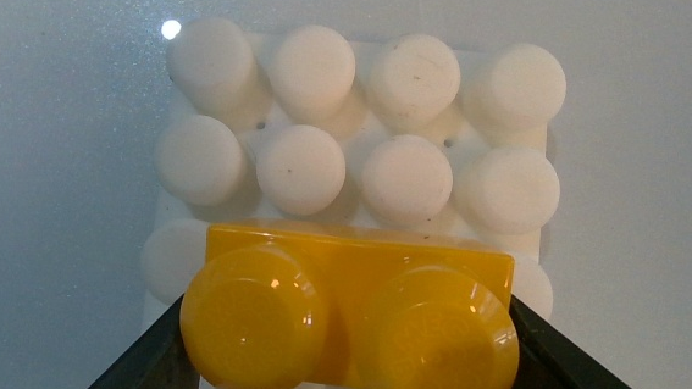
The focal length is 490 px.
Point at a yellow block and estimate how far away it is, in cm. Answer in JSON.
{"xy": [397, 316], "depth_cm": 7.7}
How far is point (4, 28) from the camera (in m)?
0.175
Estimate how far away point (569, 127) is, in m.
0.161
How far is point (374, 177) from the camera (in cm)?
13.2
